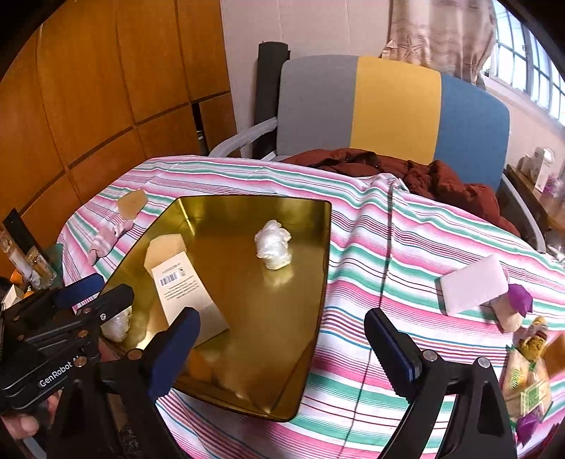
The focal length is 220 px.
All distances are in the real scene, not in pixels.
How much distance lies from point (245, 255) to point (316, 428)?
0.813 ft

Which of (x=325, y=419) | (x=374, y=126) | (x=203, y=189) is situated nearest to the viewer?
(x=325, y=419)

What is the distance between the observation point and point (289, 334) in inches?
8.84

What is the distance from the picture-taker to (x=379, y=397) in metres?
0.166

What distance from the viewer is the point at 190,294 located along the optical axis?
8.37 inches

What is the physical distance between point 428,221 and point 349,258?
18.4 cm

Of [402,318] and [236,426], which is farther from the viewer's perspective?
[402,318]

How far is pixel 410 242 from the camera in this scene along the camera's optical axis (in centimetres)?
29.7

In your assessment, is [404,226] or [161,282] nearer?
[161,282]

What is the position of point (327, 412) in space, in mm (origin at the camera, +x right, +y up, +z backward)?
(46, -155, -160)

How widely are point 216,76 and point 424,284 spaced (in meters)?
1.360

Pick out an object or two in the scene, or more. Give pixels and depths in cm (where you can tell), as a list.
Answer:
- gold tray (247,201): 33.6 cm
- barcode (169,278): 23.2 cm
- white block (471,284)
- chair (396,109): 65.7 cm
- yellow sponge (164,252): 29.4 cm

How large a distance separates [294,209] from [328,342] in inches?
7.69

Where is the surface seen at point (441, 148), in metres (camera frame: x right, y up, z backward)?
(0.667, 0.408, -0.644)

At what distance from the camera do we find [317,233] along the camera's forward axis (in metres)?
0.333

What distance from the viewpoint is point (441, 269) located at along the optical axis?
25.5cm

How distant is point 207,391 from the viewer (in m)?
0.186

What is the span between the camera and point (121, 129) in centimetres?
64.9
